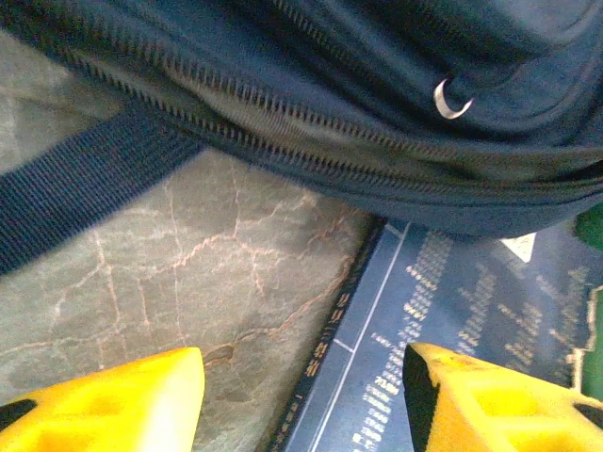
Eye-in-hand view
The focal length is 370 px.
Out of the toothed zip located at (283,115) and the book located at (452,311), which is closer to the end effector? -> the toothed zip
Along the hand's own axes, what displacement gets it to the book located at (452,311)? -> right 6.2 cm, down 2.5 cm, forward 5.3 cm
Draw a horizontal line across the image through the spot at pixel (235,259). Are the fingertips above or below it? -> below
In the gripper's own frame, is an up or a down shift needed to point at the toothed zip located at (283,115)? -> up
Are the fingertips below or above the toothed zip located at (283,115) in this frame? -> below
